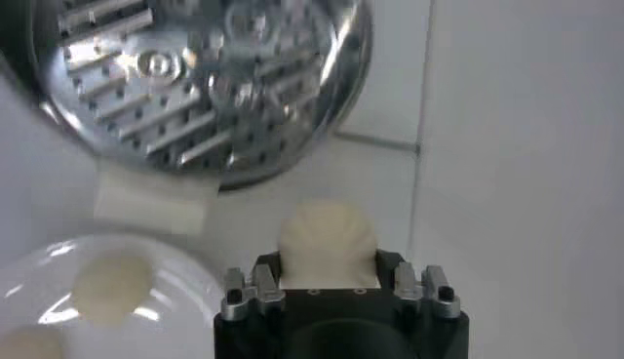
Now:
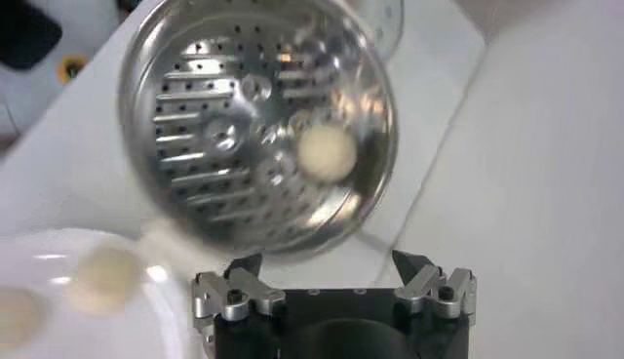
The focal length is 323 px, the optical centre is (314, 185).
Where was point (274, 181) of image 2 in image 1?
[241, 97]
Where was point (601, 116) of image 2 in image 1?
out of view
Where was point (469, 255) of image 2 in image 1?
[505, 105]
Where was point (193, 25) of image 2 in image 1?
out of view
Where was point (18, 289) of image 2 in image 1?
[22, 327]
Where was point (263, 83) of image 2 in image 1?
out of view
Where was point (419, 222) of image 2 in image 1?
[435, 108]
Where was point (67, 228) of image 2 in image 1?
[47, 246]
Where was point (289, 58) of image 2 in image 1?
out of view
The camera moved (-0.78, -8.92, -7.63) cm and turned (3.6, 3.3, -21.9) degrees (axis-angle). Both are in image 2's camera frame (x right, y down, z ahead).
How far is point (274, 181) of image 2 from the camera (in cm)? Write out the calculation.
In image 1: (241, 97)
Lens distortion: small
Corrected for the turn = (241, 97) rotated by (-3.6, -3.3, 21.9) degrees = (257, 93)
Shift in y = 93 − 181 = -88 px
Pixels from centre = 93 − 185 = -92 px
Depth = (focal length × move down − pixels from centre × move ahead) ÷ shift = (323 × (-8.92) − (-92) × (-7.63)) ÷ (-88) = (-2881.16 − 701.96) ÷ (-88) = -3583.12 ÷ (-88) = 40.7 cm
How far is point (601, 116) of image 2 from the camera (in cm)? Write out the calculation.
In image 1: out of view, so can't triangulate
Estimated depth ≈ 43.8 cm
